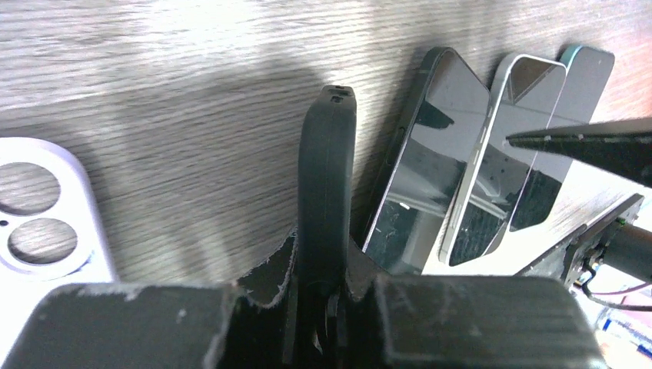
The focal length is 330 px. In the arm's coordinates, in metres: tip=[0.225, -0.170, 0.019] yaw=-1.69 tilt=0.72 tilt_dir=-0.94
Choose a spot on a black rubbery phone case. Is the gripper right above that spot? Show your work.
Black rubbery phone case: pixel (327, 146)
Going straight down, the gripper lands at: (307, 217)
Offset right in the picture ≈ -0.029 m (measured in the arm's xy plane; from this camera angle, the point appears right of the landing spot)
Offset up in the picture ≈ 0.055 m
Picture right, in the arm's axes = (cos(yaw), sin(yaw)) = (cos(-1.69), sin(-1.69)) = (-0.119, -0.993)
Picture up, in the arm's axes = (-sin(yaw), cos(yaw)) = (0.993, -0.119)
Move = offset right × picture right + offset up × picture up = -0.029 × (-0.119, -0.993) + 0.055 × (0.993, -0.119) = (0.058, 0.022) m
New position = tip + move = (0.225, -0.170) + (0.058, 0.022) = (0.283, -0.148) m
Distance to move = √(0.058² + 0.022²) = 0.062 m
Lined up (within 0.02 m)? 0.062 ≥ 0.02, so no
